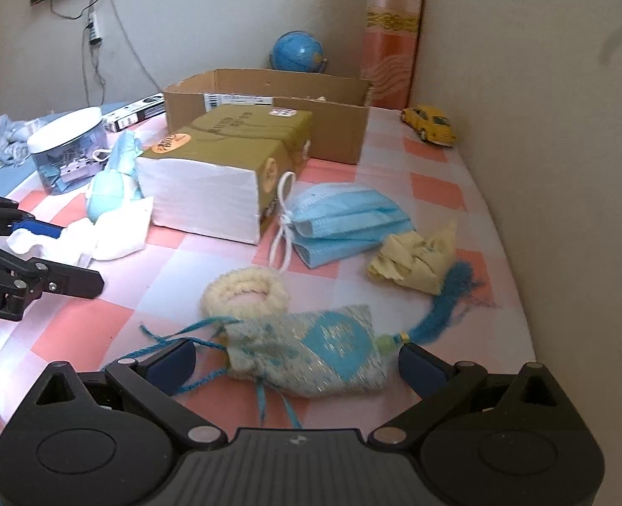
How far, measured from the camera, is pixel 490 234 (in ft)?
0.809

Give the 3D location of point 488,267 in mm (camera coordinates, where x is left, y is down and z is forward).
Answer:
(-136, 9, 213)

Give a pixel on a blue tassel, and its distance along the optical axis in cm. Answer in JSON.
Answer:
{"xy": [448, 306], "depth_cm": 18.1}

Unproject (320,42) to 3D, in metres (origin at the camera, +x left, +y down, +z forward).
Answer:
(-0.046, -0.861, 1.082)

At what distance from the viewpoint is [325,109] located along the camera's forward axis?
0.907ft

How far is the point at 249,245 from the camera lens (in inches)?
8.39

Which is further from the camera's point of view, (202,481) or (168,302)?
(168,302)

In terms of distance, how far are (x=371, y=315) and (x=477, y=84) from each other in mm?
356

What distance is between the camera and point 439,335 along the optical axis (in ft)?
0.542

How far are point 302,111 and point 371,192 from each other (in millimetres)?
104

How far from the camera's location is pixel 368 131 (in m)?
0.399

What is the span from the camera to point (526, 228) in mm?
212

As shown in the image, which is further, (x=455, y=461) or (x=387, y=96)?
(x=387, y=96)

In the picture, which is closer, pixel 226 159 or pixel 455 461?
pixel 455 461

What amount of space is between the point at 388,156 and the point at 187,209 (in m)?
0.234

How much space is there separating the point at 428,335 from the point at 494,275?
89 mm

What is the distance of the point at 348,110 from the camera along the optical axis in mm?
274

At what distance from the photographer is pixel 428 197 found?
0.278 meters

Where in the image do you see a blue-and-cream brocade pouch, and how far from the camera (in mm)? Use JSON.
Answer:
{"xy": [309, 353], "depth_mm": 125}
